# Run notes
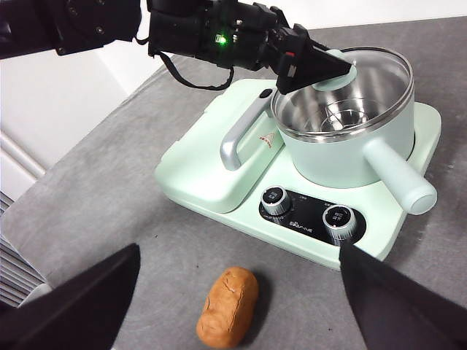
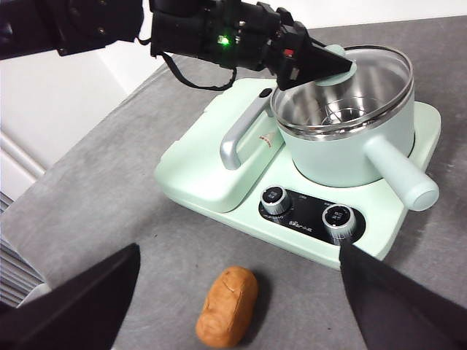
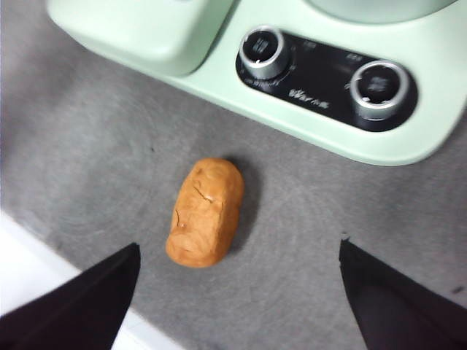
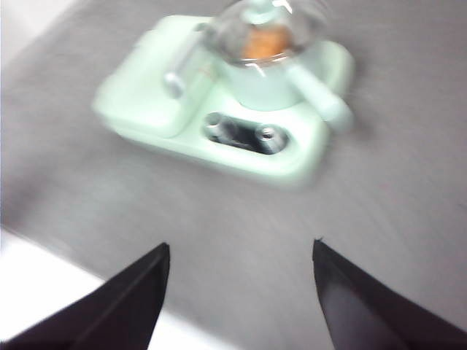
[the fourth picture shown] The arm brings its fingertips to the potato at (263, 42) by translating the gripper 3.3 cm to the right, 7.6 cm up and 38.1 cm forward.
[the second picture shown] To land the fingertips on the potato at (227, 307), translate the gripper 1.3 cm to the left, 19.8 cm down and 18.2 cm forward.
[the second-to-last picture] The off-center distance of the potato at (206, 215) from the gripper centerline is 2.6 cm to the left.
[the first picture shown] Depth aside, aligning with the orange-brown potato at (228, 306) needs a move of 1.2 cm to the left and 19.8 cm down.
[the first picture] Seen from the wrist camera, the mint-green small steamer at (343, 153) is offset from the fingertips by 11.1 cm to the right.
